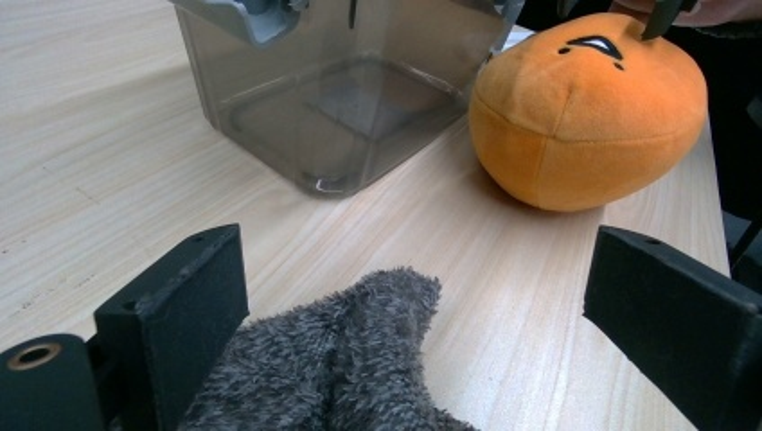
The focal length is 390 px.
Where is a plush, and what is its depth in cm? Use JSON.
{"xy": [590, 112], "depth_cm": 18.4}
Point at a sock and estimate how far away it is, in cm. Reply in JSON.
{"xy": [351, 358], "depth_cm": 12.9}
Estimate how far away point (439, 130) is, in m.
0.29
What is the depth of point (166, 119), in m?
0.26
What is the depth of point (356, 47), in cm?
16.3
